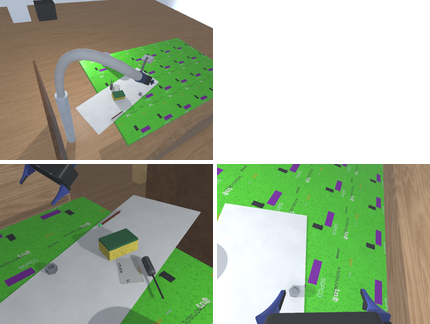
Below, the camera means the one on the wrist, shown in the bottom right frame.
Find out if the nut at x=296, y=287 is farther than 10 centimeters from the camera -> yes
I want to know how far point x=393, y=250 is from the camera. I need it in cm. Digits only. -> 58.9
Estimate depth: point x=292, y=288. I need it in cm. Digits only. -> 30.2
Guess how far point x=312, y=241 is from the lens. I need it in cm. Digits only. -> 39.4
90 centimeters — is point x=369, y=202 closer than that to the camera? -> yes
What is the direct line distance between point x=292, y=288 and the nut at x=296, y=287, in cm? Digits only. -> 1.0
